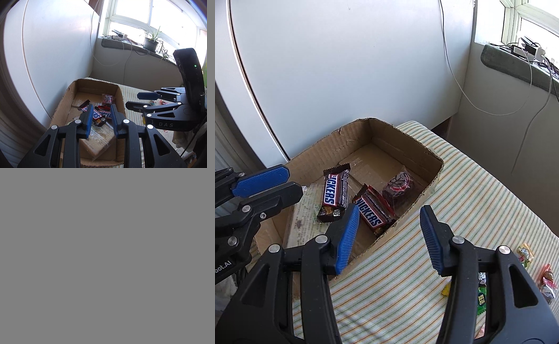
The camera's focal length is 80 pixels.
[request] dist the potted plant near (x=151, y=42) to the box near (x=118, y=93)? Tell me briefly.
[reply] 0.622 meters or so.
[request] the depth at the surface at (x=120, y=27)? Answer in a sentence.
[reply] The camera is 1.064 meters from the surface at (x=120, y=27).
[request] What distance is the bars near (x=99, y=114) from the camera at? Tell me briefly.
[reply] 0.179 meters or so.
